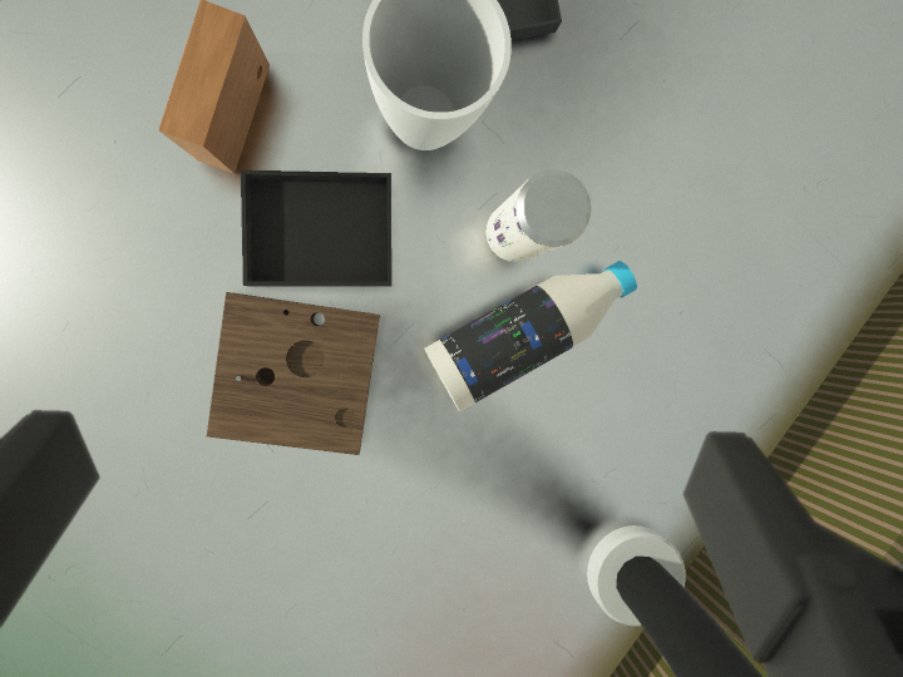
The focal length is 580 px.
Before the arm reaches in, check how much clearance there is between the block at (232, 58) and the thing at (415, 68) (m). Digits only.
0.094
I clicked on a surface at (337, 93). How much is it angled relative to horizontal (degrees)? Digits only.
0
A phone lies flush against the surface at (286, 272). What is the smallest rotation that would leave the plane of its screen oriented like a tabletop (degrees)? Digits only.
0
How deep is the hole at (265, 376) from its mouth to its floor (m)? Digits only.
0.016
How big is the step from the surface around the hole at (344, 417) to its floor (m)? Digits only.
0.003
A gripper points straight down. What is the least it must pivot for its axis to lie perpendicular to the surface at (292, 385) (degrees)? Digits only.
0
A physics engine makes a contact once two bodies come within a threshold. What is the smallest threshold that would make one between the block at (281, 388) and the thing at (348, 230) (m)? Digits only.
0.007
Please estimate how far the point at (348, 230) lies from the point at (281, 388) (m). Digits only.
0.149
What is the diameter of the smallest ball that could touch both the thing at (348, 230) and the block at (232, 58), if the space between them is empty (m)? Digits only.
0.010
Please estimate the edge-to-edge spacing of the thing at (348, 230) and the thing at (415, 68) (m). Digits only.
0.028
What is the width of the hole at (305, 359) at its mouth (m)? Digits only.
0.032
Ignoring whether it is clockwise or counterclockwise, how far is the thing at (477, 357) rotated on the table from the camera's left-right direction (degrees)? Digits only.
29
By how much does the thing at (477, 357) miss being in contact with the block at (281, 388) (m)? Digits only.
0.042
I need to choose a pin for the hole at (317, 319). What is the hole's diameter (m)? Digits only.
0.012
